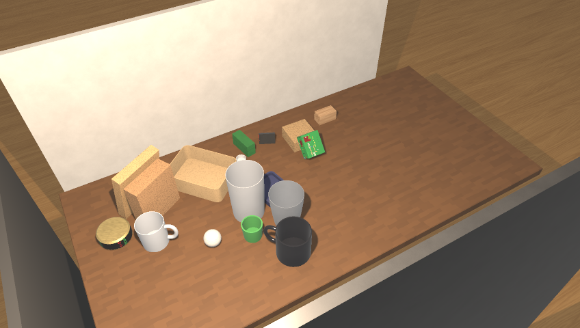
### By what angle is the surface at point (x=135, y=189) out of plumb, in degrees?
90

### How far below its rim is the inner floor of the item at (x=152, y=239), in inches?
3.0

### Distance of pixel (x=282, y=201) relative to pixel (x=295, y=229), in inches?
3.9

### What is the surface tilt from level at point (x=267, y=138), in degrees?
90

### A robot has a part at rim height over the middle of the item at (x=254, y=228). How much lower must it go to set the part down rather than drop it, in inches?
1.7

